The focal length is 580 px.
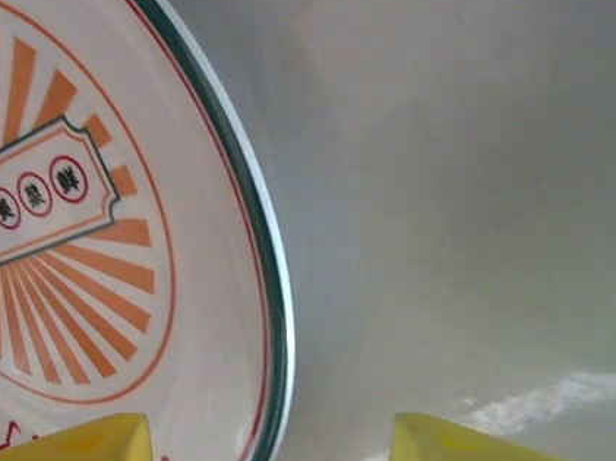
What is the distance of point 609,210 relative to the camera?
0.296ft

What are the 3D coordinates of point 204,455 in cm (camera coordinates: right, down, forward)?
(-2.6, 5.7, 14.3)

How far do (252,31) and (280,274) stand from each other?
4.6 cm

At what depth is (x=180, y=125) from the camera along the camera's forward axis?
0.11 meters

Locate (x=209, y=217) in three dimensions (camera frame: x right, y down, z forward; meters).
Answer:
(-0.020, -0.003, 0.116)

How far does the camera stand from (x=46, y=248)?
0.14 m

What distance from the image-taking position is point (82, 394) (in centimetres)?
15.7

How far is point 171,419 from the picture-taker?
0.474 feet

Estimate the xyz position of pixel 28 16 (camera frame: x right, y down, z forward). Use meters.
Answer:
(-0.058, -0.045, 0.115)

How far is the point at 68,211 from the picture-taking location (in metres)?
0.13

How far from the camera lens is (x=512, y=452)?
0.08m

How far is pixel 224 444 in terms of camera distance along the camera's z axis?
13.8 cm

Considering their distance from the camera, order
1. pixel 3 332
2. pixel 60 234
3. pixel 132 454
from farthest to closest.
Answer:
pixel 3 332 > pixel 60 234 > pixel 132 454

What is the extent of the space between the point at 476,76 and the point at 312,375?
0.07m

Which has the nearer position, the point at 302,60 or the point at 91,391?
the point at 302,60

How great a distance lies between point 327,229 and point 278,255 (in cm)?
1.1

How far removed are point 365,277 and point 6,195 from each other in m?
0.09

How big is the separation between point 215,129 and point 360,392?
0.06m

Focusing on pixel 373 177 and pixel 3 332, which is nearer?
pixel 373 177

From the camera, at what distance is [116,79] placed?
11.2 centimetres

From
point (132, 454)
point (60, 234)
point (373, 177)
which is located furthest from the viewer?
point (60, 234)

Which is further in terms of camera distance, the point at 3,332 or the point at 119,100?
the point at 3,332

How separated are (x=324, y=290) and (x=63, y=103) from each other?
0.225 ft
